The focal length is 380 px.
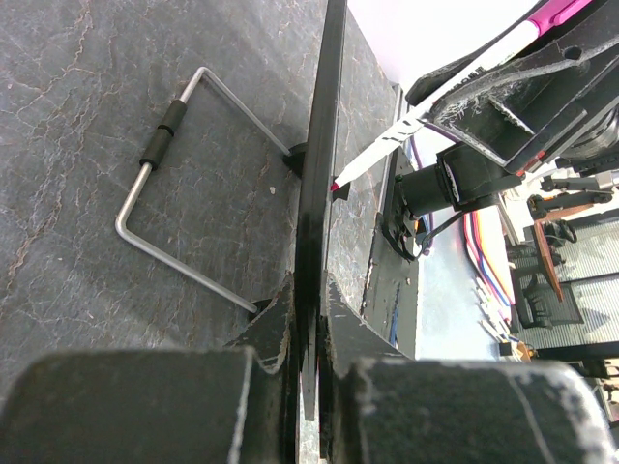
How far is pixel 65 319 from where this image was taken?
163 mm

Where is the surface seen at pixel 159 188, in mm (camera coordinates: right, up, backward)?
(-91, 26, -221)

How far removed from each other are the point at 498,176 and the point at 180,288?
386mm

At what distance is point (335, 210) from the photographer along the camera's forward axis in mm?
388

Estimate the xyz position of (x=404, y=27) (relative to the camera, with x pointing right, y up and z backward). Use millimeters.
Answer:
(155, 357, -653)

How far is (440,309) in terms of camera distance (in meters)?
0.570

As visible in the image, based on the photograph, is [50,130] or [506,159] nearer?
[50,130]

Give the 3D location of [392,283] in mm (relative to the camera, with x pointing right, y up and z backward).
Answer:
(91, -60, -449)

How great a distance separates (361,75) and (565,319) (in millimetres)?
4096

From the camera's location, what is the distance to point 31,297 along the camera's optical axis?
15.5 cm

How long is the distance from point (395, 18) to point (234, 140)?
0.507 m

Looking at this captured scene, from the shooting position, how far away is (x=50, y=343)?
156 mm

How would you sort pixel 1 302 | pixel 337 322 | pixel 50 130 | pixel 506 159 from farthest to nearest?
pixel 506 159
pixel 50 130
pixel 1 302
pixel 337 322

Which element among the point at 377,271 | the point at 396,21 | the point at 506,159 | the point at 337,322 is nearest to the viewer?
the point at 337,322

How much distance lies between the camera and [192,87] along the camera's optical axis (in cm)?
26.4

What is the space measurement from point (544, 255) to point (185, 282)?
11.940 ft

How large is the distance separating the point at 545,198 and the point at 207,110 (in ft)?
4.772

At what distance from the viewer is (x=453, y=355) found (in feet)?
1.826

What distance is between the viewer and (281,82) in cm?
37.2

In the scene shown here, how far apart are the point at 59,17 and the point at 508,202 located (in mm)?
1516

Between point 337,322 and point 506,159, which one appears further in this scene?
point 506,159

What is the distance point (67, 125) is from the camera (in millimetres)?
187

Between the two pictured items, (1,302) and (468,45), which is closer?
(1,302)
